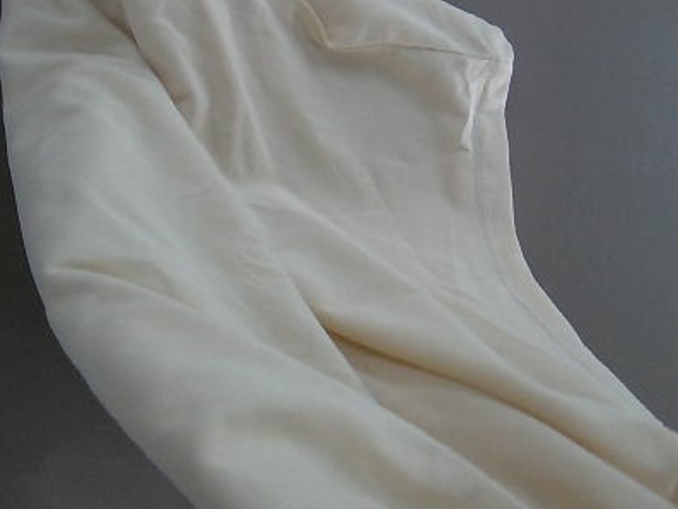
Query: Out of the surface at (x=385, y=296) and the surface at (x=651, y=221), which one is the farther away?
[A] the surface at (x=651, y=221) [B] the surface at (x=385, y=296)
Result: [A]
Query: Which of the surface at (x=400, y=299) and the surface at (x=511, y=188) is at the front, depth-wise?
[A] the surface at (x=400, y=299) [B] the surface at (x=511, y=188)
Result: [A]
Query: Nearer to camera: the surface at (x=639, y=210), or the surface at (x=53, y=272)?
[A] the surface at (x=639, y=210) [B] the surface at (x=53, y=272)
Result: [B]
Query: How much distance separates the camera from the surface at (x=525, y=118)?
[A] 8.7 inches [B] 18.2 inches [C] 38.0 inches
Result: [B]
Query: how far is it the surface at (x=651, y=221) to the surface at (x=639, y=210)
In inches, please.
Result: 0.5 inches.
